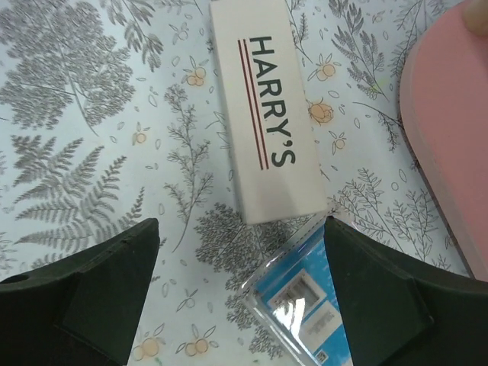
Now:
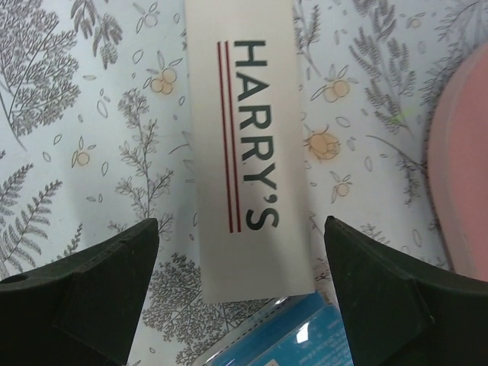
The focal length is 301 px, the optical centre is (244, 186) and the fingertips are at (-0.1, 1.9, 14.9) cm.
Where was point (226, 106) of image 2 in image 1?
[248, 82]
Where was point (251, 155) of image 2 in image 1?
[270, 114]
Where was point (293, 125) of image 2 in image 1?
[298, 91]
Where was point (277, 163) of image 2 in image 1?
[289, 118]
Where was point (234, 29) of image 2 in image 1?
[248, 30]
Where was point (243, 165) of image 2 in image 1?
[265, 121]
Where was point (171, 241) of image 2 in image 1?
[213, 193]
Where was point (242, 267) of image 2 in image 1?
[272, 195]
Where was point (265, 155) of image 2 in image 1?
[280, 113]
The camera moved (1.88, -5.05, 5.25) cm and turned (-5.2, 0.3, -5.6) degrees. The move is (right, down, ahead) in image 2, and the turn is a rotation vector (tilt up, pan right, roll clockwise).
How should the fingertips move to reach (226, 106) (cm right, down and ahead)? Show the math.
Match in image 1: (248, 82)
Lens distortion: small
Corrected for the turn = (248, 82) rotated by (5.2, -0.3, 5.6) degrees = (258, 51)
Disparity in y = 51 − 106 = -55 px
Pixels from centre = 51 − 186 = -135 px
Depth = (focal length × move down − pixels from centre × move ahead) ÷ disparity = (301 × (-5.05) − (-135) × 5.25) ÷ (-55) = (-1520.05 − (-708.75)) ÷ (-55) = -811.3 ÷ (-55) = 14.8 cm
Right of the camera = (x − centre x) × depth ÷ focal length = (226 − 244) × 14.8 ÷ 301 = -0.9 cm
Down from the camera = (y − centre y) × depth ÷ focal length = (106 − 186) × 14.8 ÷ 301 = -3.9 cm
Offset = (right, down, depth) − fingertips = (-0.9, -3.9, 14.8) − (-0.1, 1.9, 14.9) = (-0.8, -5.8, -0.1) cm
Between the fingers? no
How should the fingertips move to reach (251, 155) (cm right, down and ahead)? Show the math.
Match in image 1: (270, 114)
Lens distortion: small
Corrected for the turn = (270, 114) rotated by (5.2, -0.3, 5.6) degrees = (278, 87)
Disparity in y = 87 − 155 = -68 px
Pixels from centre = 87 − 186 = -99 px
Depth = (focal length × move down − pixels from centre × move ahead) ÷ disparity = (301 × (-5.05) − (-99) × 5.25) ÷ (-68) = (-1520.05 − (-519.75)) ÷ (-68) = -1000.3 ÷ (-68) = 14.7 cm
Right of the camera = (x − centre x) × depth ÷ focal length = (251 − 244) × 14.7 ÷ 301 = 0.3 cm
Down from the camera = (y − centre y) × depth ÷ focal length = (155 − 186) × 14.7 ÷ 301 = -1.5 cm
Offset = (right, down, depth) − fingertips = (0.3, -1.5, 14.7) − (-0.1, 1.9, 14.9) = (0.4, -3.4, -0.2) cm
Between the fingers? no
